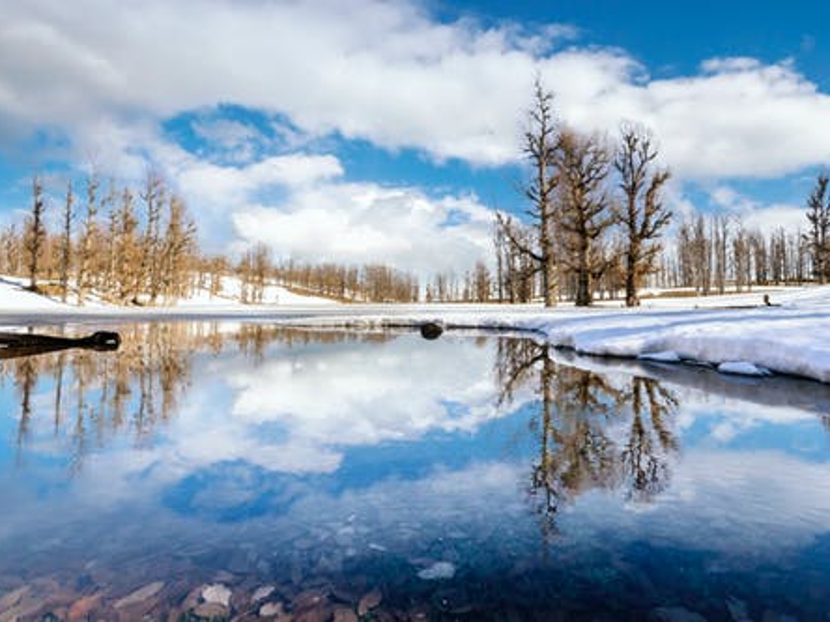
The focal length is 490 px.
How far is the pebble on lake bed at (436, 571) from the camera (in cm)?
263.5
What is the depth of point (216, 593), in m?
2.398
